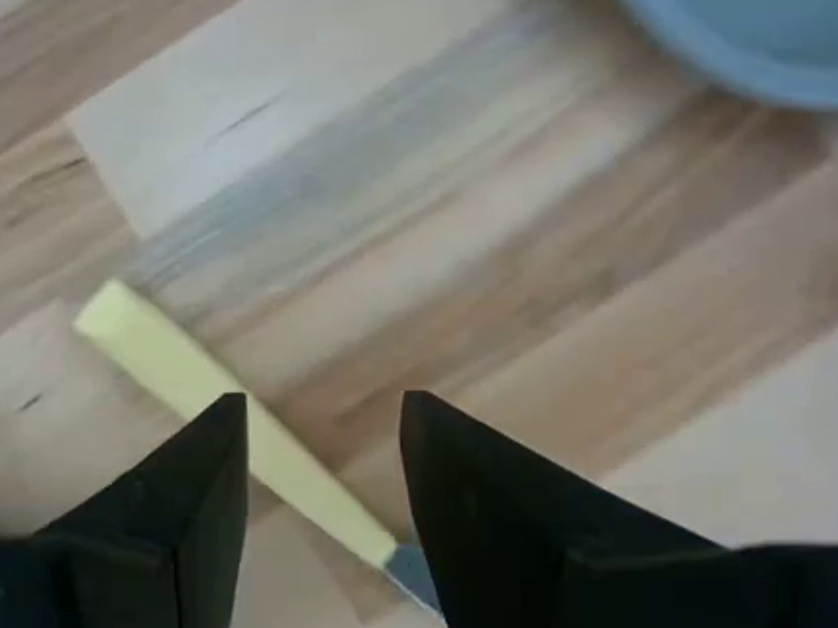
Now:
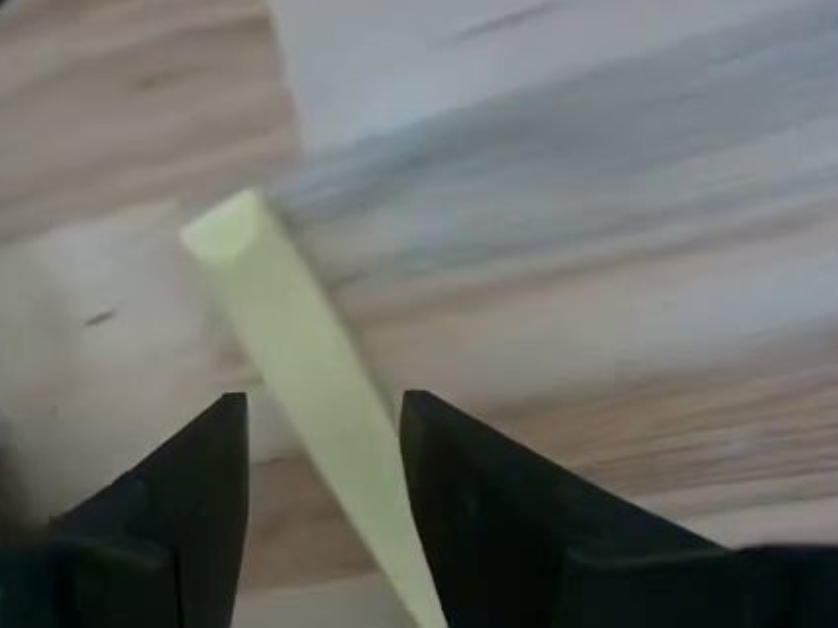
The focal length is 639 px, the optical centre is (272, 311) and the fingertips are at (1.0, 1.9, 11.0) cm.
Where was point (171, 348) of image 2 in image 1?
[88, 406]
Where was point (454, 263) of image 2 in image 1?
[262, 284]
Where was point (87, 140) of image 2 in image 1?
out of view
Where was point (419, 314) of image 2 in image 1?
[251, 326]
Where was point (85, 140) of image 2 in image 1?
out of view
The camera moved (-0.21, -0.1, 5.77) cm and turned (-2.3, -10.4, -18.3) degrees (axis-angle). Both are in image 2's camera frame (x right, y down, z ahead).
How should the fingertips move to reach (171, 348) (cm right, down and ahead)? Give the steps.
In image 1: (88, 406)
Lens distortion: small, but there's too little parallax to triangulate reliably
Estimated depth ≈ 14.2 cm
Right of the camera = (x - centre x) × depth / focal length = (171 - 272) × 14.2 / 639 = -2.2 cm
Down from the camera = (y - centre y) × depth / focal length = (348 - 311) × 14.2 / 639 = 0.8 cm
Offset = (right, down, depth) - fingertips = (-2.2, 0.8, 14.2) - (1.0, 1.9, 11.0) = (-3.2, -1.1, 3.2) cm
Between the fingers? no
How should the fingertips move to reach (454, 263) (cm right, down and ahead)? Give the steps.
In image 1: (262, 284)
Lens distortion: small
Without the rotation = (262, 284) rotated by (2.3, 10.4, 18.3) degrees = (390, 275)
Shift in x = 390 - 454 = -64 px
Pixels from centre = 390 - 272 = 118 px
Depth = (focal length × move right - pixels from centre × move ahead) / shift = (639 × (-0.21) - 118 × 5.77) / (-64) = (-134.19 - 680.86) / (-64) = -815.05 / (-64) = 12.7 cm
Right of the camera = (x - centre x) × depth / focal length = (454 - 272) × 12.7 / 639 = 3.6 cm
Down from the camera = (y - centre y) × depth / focal length = (263 - 311) × 12.7 / 639 = -1.0 cm
Offset = (right, down, depth) - fingertips = (3.6, -1.0, 12.7) - (1.0, 1.9, 11.0) = (2.6, -2.9, 1.7) cm
Between the fingers? no
